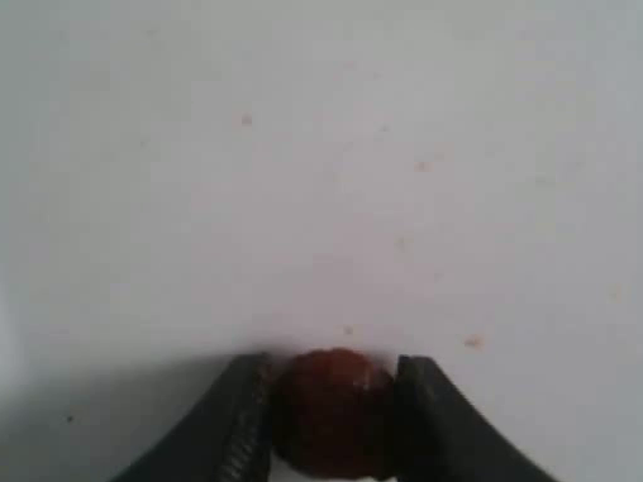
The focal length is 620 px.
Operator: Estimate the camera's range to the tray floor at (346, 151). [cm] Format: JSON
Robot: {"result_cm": 11.4}
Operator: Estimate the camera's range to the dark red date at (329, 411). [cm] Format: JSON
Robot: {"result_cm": 10.5}
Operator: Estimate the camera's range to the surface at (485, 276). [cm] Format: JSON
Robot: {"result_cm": 12.1}
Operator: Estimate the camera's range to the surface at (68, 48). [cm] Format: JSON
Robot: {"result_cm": 10.7}
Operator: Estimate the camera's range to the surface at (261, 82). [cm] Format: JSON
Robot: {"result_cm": 11.0}
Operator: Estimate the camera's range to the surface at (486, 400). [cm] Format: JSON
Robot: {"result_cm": 12.8}
